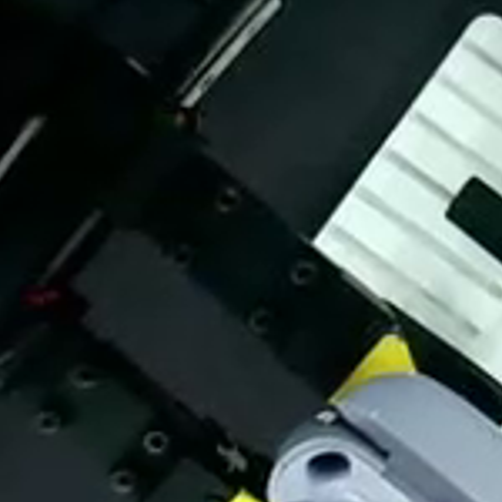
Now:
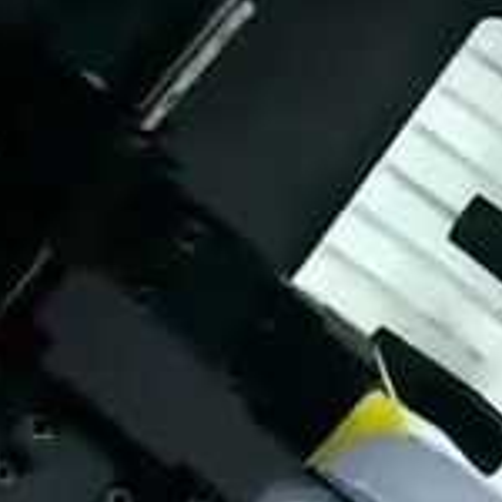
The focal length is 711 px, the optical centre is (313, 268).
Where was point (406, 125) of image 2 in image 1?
[407, 113]
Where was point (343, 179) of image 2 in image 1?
[345, 163]
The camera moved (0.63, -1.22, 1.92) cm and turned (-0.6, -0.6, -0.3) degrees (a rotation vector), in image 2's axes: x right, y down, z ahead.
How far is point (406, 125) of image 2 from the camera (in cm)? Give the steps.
Same point in image 1: (407, 113)
Lens distortion: small
Corrected for the turn = (407, 113) rotated by (0.6, 0.6, 0.3) degrees = (416, 105)
Disparity in y = 105 - 125 = -20 px
Pixels from centre = 105 - 268 = -163 px
Depth = (focal length * move down - pixels from centre * move ahead) / disparity = (711 * (-1.22) - (-163) * 1.92) / (-20) = (-867.42 - (-312.96)) / (-20) = -554.46 / (-20) = 27.7 cm
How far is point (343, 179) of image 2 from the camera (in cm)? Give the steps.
Same point in image 1: (345, 163)
Lens distortion: small
Corrected for the turn = (345, 163) rotated by (0.6, 0.6, 0.3) degrees = (353, 156)
Disparity in y = 156 - 179 = -23 px
Pixels from centre = 156 - 268 = -112 px
Depth = (focal length * move down - pixels from centre * move ahead) / disparity = (711 * (-1.22) - (-112) * 1.92) / (-23) = (-867.42 - (-215.04)) / (-23) = -652.38 / (-23) = 28.4 cm
